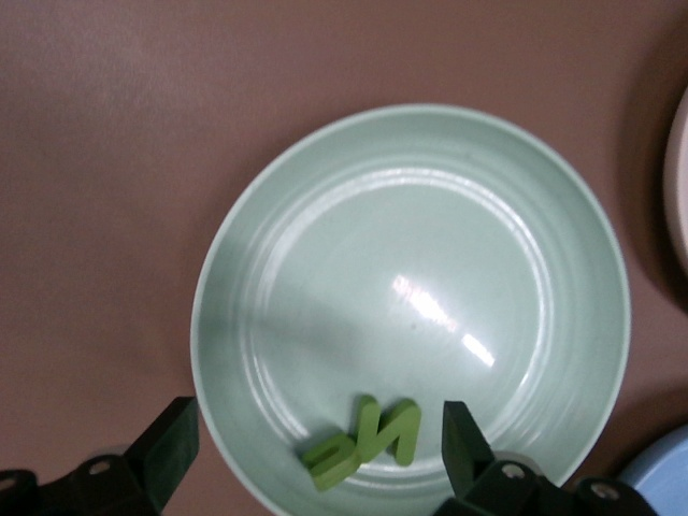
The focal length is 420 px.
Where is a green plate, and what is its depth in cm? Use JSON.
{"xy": [419, 255], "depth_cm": 19.9}
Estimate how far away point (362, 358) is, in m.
0.20
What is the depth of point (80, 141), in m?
0.18
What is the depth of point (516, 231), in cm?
20.2
